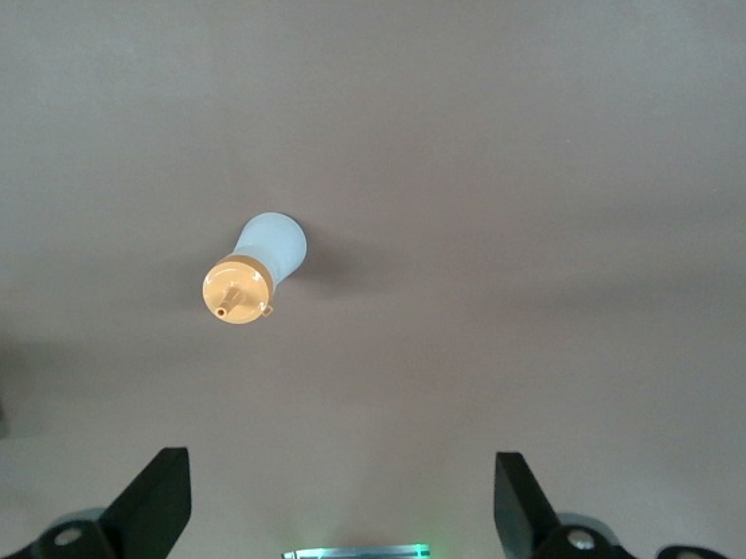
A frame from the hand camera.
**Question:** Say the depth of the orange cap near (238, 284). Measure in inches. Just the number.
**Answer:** 16

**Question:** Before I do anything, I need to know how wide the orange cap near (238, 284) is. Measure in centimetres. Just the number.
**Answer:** 6

